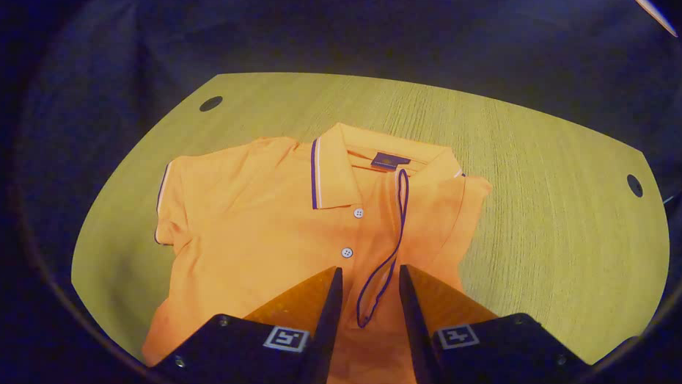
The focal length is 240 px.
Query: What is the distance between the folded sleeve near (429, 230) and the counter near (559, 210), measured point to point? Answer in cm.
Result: 17.8cm.
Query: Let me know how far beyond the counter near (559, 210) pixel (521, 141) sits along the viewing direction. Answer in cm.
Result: 7.4cm.
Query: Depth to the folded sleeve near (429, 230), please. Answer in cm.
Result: 19.8cm.
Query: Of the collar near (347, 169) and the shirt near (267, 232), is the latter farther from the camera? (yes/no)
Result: No.
